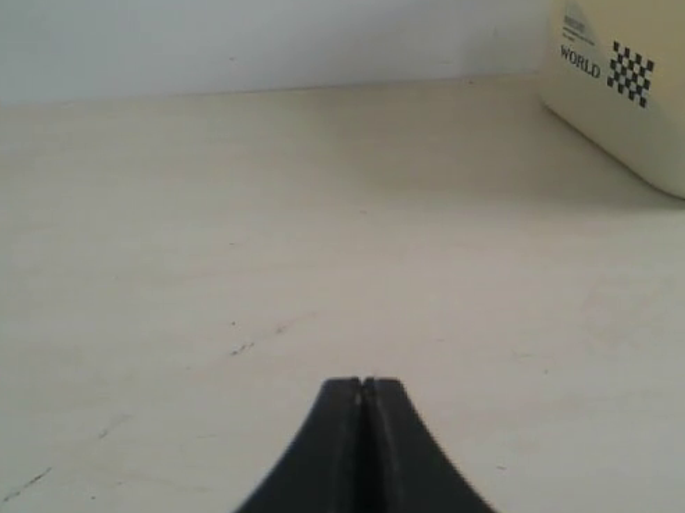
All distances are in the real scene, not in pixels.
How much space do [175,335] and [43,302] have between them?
90 mm

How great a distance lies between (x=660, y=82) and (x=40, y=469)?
1.404 feet

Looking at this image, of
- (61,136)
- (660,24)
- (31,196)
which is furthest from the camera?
(61,136)

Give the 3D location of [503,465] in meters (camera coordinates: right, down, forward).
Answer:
(0.073, 0.094, 0.309)

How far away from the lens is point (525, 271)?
419mm

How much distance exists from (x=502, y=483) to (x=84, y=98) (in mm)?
523

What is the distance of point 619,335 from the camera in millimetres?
371

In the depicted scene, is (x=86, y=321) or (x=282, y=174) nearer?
(x=86, y=321)

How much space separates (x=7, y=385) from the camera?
362mm

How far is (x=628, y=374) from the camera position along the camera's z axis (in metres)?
0.348

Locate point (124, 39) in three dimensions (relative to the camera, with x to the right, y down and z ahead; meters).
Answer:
(-0.193, -0.192, 0.612)

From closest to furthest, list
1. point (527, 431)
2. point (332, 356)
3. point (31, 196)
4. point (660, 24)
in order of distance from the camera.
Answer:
1. point (527, 431)
2. point (332, 356)
3. point (660, 24)
4. point (31, 196)

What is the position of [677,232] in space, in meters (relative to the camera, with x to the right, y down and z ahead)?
(0.219, -0.016, 0.445)

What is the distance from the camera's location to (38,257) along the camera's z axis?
1.478 ft

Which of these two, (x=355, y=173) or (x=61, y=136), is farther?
(x=61, y=136)

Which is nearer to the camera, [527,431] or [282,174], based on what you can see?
[527,431]

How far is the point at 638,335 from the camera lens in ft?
1.214

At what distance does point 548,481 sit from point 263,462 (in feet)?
0.418

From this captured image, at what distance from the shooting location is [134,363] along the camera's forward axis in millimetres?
372

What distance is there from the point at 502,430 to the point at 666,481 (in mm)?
72

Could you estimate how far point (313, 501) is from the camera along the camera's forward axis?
0.078 meters

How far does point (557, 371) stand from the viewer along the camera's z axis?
13.84 inches

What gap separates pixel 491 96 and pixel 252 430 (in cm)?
41.7
